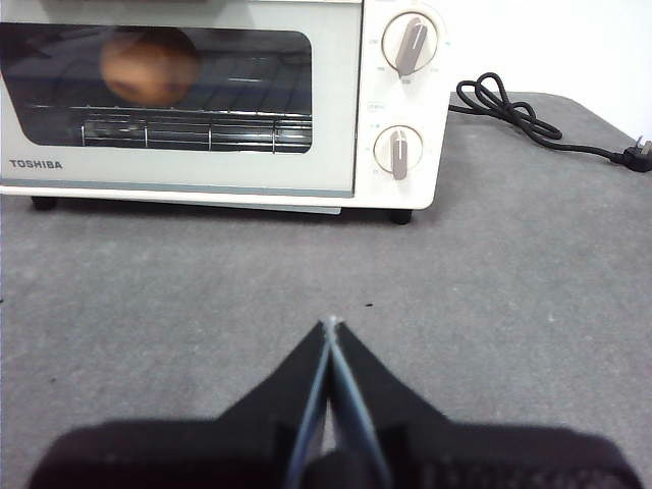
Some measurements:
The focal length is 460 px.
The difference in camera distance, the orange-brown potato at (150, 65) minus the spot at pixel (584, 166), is -20.7 cm.
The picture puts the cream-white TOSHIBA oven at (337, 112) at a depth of 33.8 cm.
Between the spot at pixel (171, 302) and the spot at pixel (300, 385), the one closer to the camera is the spot at pixel (300, 385).
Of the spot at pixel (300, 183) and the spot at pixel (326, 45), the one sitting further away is the spot at pixel (300, 183).
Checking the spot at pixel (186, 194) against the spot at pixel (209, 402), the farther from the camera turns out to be the spot at pixel (186, 194).
